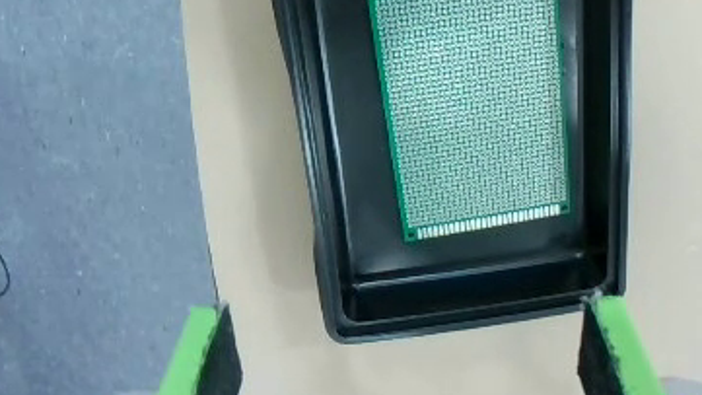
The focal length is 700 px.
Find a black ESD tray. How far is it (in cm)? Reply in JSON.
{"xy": [384, 287], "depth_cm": 31.9}
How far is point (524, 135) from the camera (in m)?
0.307
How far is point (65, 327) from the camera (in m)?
1.303
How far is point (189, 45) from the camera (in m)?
0.284
